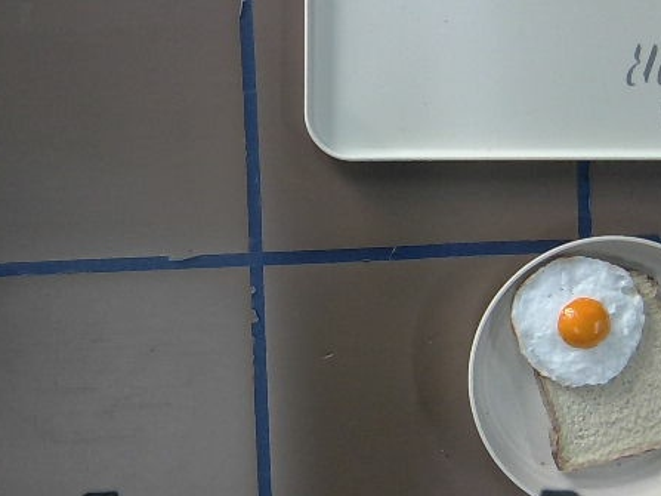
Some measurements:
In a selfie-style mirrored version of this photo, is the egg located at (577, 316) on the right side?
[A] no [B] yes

A

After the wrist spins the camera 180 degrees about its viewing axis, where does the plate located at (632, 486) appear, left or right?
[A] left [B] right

A

